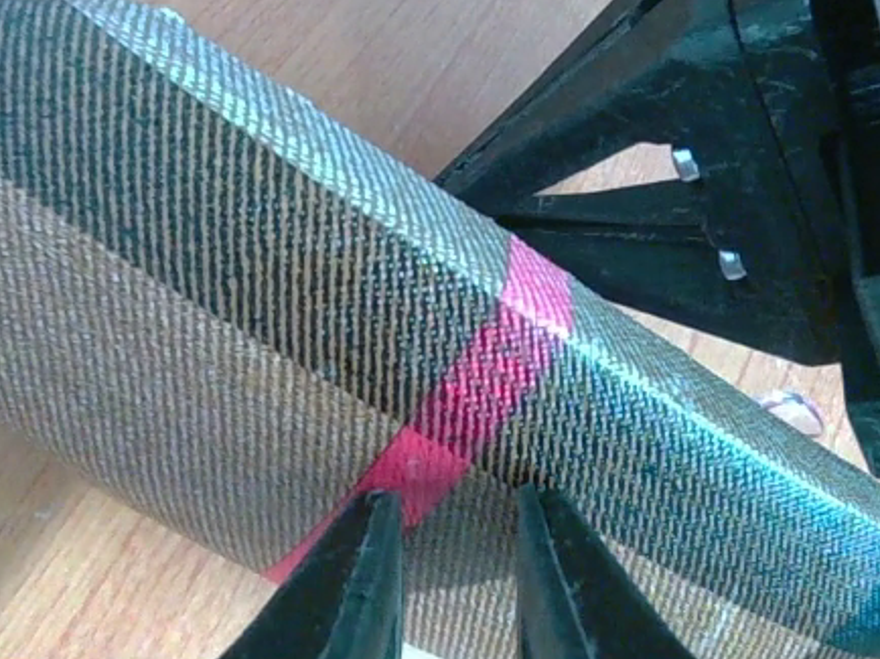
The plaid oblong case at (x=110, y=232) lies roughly 5.3 cm from the fingertips.
